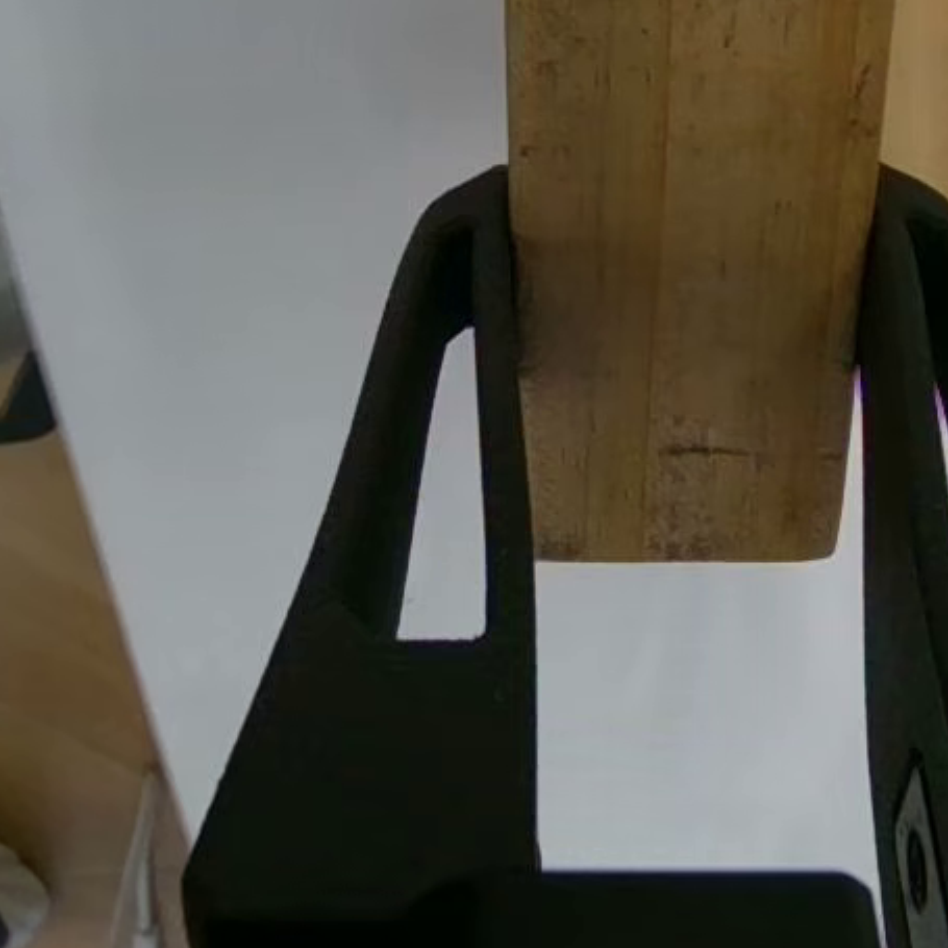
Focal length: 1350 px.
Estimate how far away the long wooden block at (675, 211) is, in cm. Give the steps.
Actual size ≈ 3.1 cm
Endpoints: (511, 211), (869, 211)
Size in pixels = 869 - 511 = 358 px
Distance from the camera = focal length × actual size / size in pixels = 1350 × 3.1 / 358 = 11.7 cm
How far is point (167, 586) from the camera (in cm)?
21.5
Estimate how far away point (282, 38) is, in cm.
19.1
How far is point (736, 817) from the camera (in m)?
0.25
